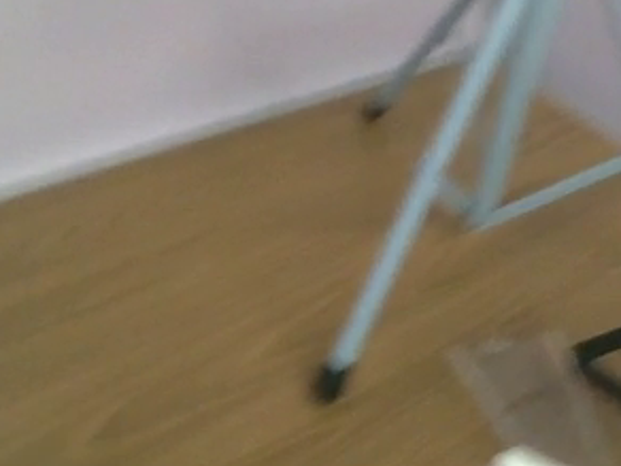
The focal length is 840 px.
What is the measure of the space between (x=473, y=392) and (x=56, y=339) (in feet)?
0.87

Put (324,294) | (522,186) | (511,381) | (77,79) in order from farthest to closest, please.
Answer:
(522,186) > (77,79) > (324,294) > (511,381)

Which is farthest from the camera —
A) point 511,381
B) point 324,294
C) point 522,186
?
point 522,186

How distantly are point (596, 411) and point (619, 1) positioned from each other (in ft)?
0.86

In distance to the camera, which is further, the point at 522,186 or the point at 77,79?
the point at 522,186

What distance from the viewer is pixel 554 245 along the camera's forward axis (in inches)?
25.90

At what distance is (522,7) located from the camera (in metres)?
0.47

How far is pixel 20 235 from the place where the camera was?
1.991ft

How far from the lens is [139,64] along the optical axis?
0.68m

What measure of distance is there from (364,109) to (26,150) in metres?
0.30

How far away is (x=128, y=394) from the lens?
0.51 m

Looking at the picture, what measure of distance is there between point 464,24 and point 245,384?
54.5 cm

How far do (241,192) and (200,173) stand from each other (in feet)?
0.13

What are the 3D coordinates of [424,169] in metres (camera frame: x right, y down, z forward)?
(0.067, -0.037, 0.487)

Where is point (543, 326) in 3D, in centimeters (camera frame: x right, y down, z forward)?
(16.8, 6.7, 58.6)

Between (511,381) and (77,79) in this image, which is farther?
(77,79)

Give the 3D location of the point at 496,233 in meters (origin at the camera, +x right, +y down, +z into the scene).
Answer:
(0.151, 0.000, 0.663)

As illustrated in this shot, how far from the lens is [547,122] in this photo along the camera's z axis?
806 mm

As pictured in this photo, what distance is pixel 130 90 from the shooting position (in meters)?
0.69

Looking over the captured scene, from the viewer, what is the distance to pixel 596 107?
84.9 centimetres

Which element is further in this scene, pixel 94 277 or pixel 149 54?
pixel 149 54

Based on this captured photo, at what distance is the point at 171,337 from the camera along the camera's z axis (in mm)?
548

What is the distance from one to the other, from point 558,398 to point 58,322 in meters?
0.33
